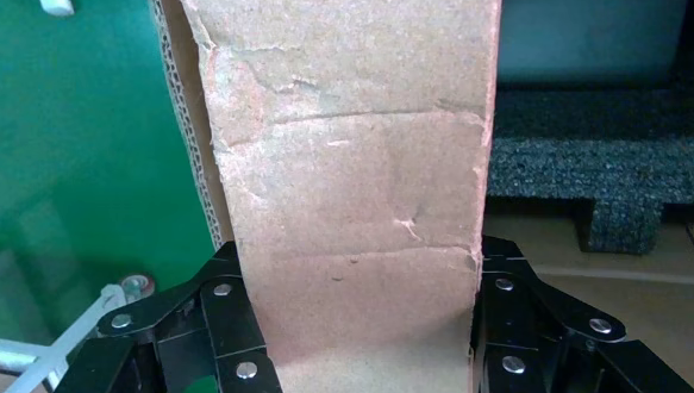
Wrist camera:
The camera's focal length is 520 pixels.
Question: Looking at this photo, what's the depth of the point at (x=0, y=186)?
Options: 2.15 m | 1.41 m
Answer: 1.41 m

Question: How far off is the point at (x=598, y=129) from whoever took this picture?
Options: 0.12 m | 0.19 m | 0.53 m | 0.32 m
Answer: 0.32 m

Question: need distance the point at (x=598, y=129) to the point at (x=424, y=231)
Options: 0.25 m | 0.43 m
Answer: 0.25 m

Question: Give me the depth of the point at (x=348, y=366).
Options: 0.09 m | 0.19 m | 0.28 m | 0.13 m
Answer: 0.13 m

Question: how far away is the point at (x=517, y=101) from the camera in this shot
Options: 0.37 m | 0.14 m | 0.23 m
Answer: 0.37 m

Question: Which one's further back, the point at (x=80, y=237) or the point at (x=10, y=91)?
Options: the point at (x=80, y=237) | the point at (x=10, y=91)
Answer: the point at (x=80, y=237)

